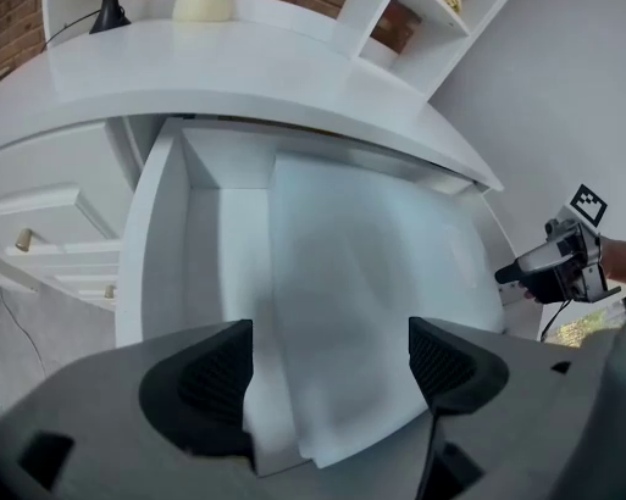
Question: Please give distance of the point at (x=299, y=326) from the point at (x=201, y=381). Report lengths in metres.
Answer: 0.065

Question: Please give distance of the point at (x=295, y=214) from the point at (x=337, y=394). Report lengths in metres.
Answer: 0.125

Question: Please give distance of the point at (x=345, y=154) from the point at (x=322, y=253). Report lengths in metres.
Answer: 0.125

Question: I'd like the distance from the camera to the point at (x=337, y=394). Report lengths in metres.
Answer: 0.096

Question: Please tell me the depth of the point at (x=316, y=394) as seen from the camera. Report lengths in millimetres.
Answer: 93

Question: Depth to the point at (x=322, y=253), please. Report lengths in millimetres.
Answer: 133

